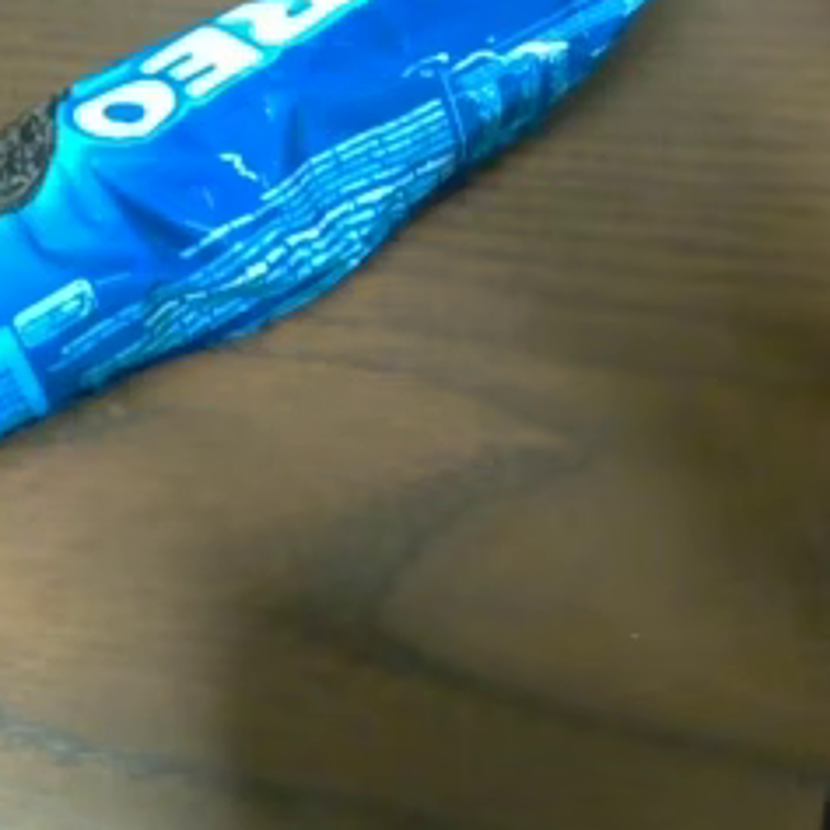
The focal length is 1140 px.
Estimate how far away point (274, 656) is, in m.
0.197
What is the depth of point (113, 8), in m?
0.254
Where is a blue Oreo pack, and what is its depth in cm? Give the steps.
Location: (173, 208)
Edges: (174, 39), (306, 303)
Apparent span = sqrt((306 - 174)^2 + (303 - 39)^2) = 295 px
Physical span ≈ 5.3 cm
Depth = focal length * physical span / apparent span = 1140 * 5.3 / 295 = 20.5 cm
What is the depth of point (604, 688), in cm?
19.2
